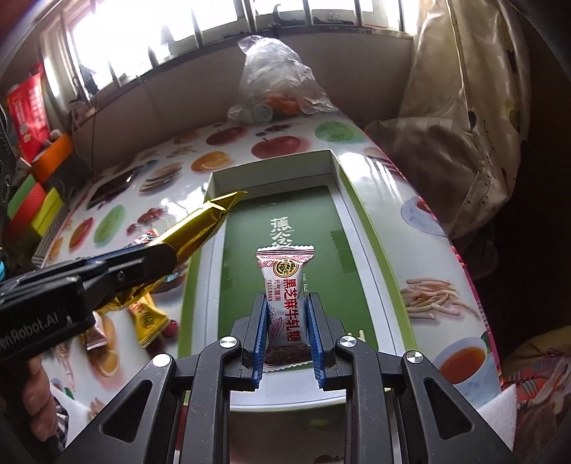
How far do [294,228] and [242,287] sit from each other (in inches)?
3.04

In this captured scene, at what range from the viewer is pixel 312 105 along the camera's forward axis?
1.147 ft

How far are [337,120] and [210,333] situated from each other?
41.9 centimetres

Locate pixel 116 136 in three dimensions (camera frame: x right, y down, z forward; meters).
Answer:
(-0.516, -0.326, 0.469)

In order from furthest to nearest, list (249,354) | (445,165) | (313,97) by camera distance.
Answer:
(445,165) → (313,97) → (249,354)

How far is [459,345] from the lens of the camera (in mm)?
116

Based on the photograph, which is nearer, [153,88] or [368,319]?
[368,319]

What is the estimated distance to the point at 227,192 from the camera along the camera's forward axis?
26.6 centimetres

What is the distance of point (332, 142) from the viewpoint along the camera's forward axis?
32.1 centimetres

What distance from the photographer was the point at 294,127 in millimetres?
383

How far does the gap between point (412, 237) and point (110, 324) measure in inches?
13.17

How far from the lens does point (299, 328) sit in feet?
0.343

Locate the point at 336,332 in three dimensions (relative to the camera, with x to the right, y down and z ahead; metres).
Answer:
(0.022, 0.038, 0.086)

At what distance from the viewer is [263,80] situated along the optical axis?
34.7 cm

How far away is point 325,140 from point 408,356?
338 millimetres

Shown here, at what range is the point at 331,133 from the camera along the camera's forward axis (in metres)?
0.345

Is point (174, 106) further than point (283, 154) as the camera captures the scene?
Yes
